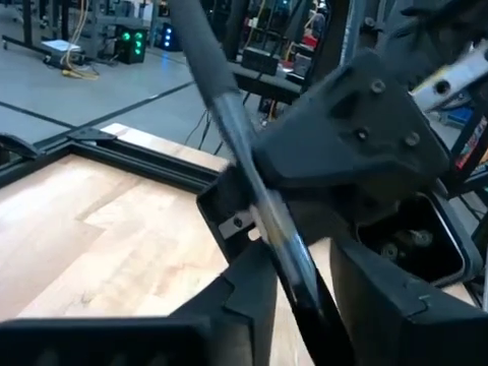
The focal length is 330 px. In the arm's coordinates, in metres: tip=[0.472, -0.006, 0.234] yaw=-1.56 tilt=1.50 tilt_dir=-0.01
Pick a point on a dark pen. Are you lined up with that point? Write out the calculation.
Dark pen: at (248, 153)
Where the gripper would land, going straight down: below the image
Offset right in the image ≈ -0.025 m
Offset up in the image ≈ -0.003 m
Image right, in the arm's axes = (cos(yaw), sin(yaw)) = (cos(-1.56), sin(-1.56)) = (0.011, -1.000)
Image up, in the arm's axes = (-sin(yaw), cos(yaw)) = (1.000, 0.011)
Move = offset right × image right + offset up × image up = -0.025 × (0.011, -1.000) + (-0.003) × (1.000, 0.011) = (-0.003, 0.025) m
New position = tip + move = (0.472, -0.006) + (-0.003, 0.025) = (0.469, 0.019) m
Distance to move = √((-0.003)² + 0.025²) = 0.025 m
Lined up (within 0.02 m)? 0.025 ≥ 0.02, so no
